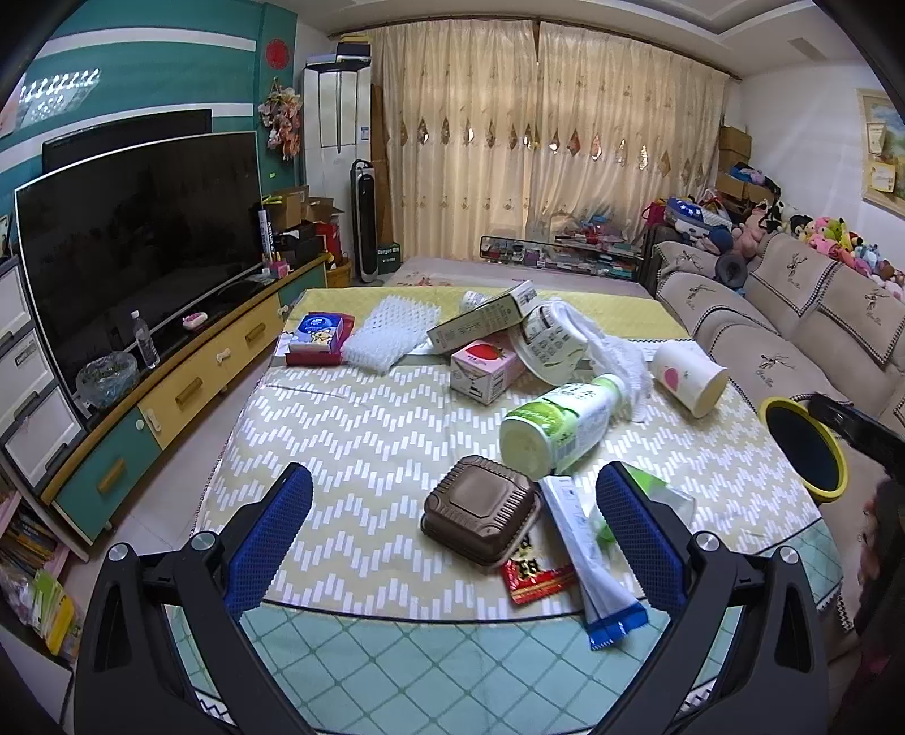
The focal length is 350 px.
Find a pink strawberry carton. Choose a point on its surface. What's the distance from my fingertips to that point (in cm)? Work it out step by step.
Where the fingertips would meet: pixel (448, 463), depth ≈ 13.1 cm
Pink strawberry carton: pixel (486, 364), depth ≈ 34.3 cm
Ahead = object depth - fingertip depth = 34.3 - 13.1 = 21.2 cm
Right of the fingertips ≈ 3.7 cm
Down from the fingertips ≈ -4.3 cm
Straight-line distance = √(ahead² + right² + down²) = √(21.2² + 3.7² + (-4.3)²) = 21.9 cm
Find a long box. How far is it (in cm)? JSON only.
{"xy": [481, 314], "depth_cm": 37.0}
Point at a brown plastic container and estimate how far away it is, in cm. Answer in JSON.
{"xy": [481, 511], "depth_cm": 21.3}
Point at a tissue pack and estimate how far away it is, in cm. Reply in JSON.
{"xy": [319, 334], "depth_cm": 40.8}
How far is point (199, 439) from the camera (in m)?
1.221
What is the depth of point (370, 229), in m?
2.404
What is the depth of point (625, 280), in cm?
240.1
